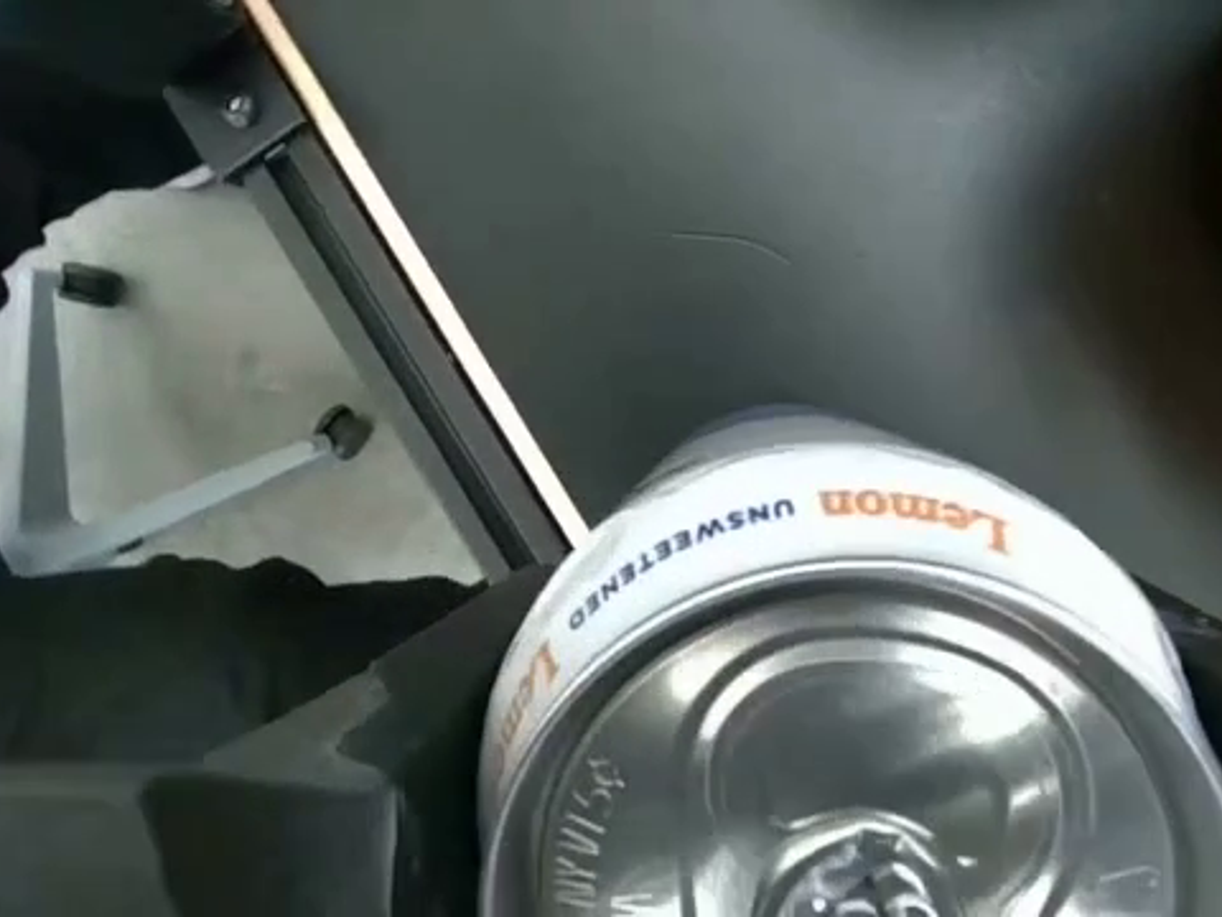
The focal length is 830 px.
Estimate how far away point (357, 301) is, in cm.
18.7
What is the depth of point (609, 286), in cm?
17.7
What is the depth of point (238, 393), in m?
1.10
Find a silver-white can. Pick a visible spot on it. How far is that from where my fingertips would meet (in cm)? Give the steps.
Where the fingertips would meet: pixel (783, 605), depth: about 10.9 cm
Silver-white can: pixel (849, 701), depth: about 6.6 cm
Forward = object depth - fingertip depth = 6.6 - 10.9 = -4.3 cm
Right of the fingertips: about 0.1 cm
Down from the fingertips: about 0.0 cm
Straight-line distance = sqrt(forward^2 + right^2 + down^2) = sqrt((-4.3)^2 + 0.1^2 + 0.0^2) = 4.3 cm
